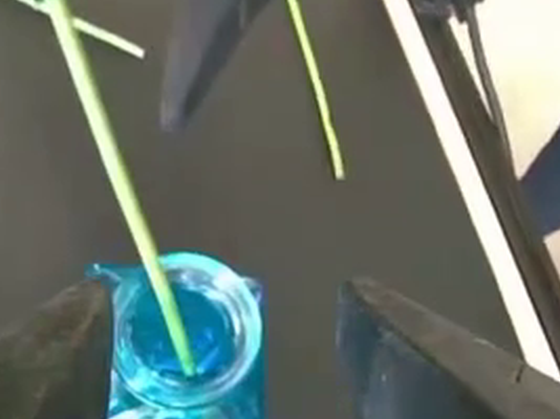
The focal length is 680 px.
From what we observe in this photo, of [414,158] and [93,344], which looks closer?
[93,344]

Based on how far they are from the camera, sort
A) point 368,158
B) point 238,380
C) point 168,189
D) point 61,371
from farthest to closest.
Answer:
point 368,158
point 168,189
point 238,380
point 61,371

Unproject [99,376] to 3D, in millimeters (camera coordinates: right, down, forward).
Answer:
(-25, 23, 91)

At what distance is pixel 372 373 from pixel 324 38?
0.36 metres

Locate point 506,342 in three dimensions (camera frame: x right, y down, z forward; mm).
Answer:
(111, 67, 363)

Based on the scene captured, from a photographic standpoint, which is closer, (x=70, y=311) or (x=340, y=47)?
(x=70, y=311)

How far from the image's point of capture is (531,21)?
5.721 ft

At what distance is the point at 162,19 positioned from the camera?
40.4 cm

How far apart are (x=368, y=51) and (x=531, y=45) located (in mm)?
1410

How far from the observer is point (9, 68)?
36.2 centimetres

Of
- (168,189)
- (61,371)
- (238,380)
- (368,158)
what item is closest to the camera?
(61,371)

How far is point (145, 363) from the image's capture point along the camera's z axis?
0.586 ft

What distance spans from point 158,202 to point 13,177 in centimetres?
7.6

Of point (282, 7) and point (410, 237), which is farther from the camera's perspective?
point (282, 7)

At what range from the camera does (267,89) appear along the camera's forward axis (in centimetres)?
40.0

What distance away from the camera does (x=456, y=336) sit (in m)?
0.09

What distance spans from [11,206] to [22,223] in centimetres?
1.1

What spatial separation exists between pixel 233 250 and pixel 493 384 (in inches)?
10.92

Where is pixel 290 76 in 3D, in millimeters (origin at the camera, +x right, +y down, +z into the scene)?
(5, -79, 408)

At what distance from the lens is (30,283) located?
311 millimetres

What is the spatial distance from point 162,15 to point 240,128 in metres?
0.09

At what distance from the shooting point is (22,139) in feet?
1.13

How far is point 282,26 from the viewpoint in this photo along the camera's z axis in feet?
1.40
